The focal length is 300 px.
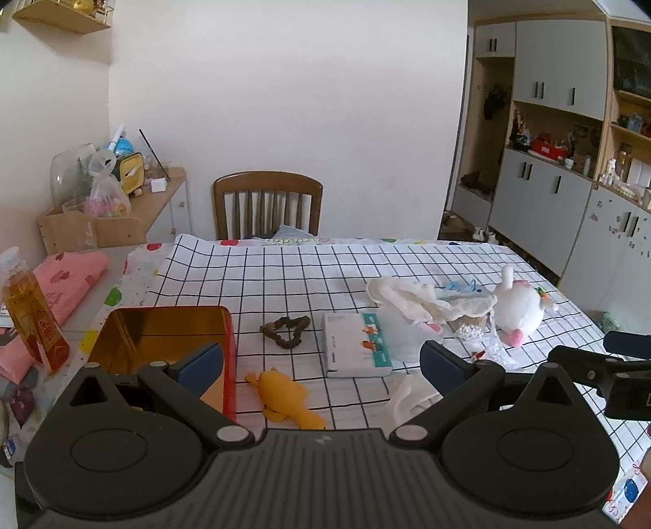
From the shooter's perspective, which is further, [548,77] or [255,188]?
[548,77]

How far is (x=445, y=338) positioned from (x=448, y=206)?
3096mm

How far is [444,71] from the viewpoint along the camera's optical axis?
3.815 ft

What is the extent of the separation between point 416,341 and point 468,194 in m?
2.982

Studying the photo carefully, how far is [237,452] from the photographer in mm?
53

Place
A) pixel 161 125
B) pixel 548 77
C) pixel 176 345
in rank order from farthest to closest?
pixel 548 77
pixel 161 125
pixel 176 345

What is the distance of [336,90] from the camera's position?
3.753 ft

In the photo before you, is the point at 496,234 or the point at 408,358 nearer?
the point at 408,358

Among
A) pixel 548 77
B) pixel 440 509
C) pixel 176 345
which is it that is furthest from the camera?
pixel 548 77

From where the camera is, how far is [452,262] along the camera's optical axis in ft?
2.284

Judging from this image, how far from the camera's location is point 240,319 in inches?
18.69

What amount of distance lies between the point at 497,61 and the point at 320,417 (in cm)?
343.6

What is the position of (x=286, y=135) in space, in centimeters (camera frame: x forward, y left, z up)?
(120.7, 15.5, 57.9)

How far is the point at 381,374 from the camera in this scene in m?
0.387

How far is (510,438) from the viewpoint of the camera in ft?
0.164

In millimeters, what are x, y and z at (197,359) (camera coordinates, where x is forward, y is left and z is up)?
(110, 49, -35)

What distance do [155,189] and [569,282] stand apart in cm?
265.1

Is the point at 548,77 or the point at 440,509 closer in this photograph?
the point at 440,509

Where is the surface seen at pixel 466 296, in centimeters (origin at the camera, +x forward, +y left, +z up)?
(50.9, -26.1, -4.6)

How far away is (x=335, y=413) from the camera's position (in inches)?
13.23

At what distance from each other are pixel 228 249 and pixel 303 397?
0.430m

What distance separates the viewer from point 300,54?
103.0cm

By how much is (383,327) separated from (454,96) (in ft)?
4.477
